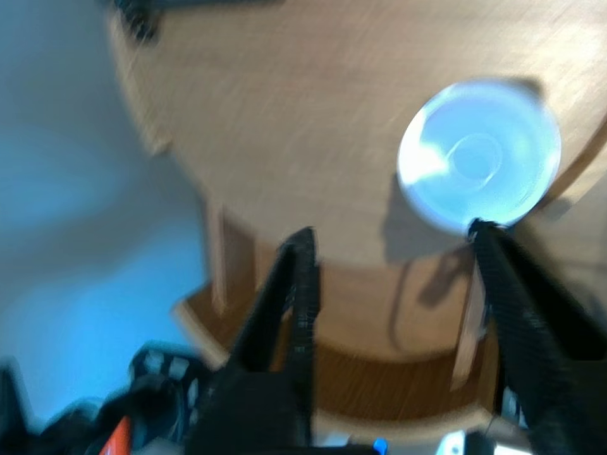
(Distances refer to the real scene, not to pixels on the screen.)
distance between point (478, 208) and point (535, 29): 11.1 centimetres
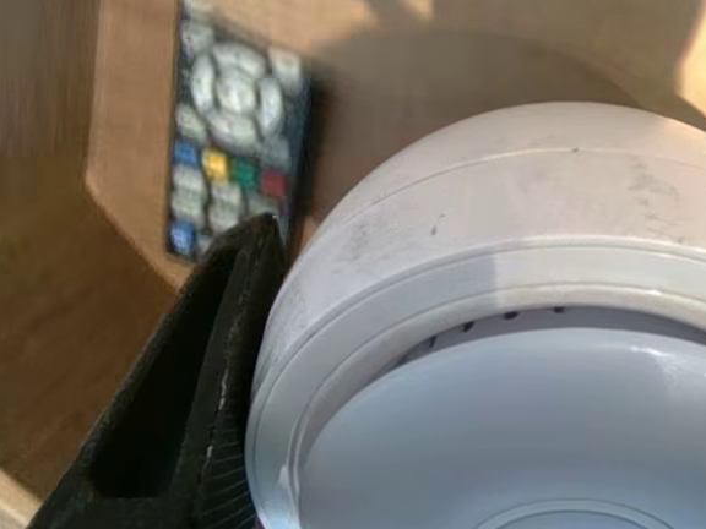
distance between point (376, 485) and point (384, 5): 10.6 centimetres
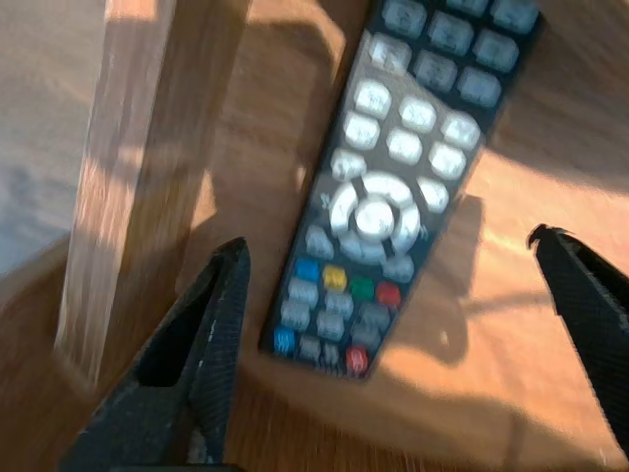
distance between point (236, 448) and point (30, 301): 9.4 centimetres
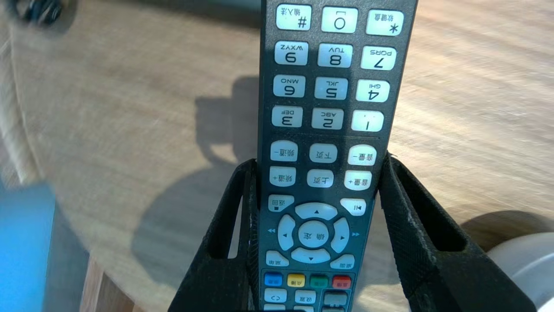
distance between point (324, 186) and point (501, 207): 10.7 centimetres
